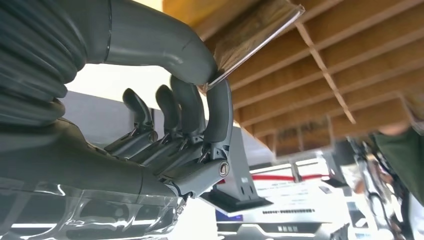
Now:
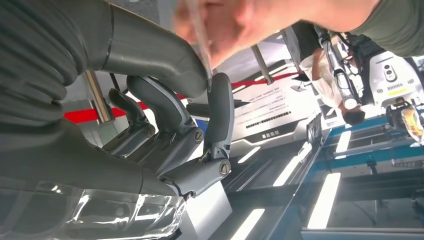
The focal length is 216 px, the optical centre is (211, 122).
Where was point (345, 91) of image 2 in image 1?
[380, 219]
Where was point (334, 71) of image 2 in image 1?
[369, 192]
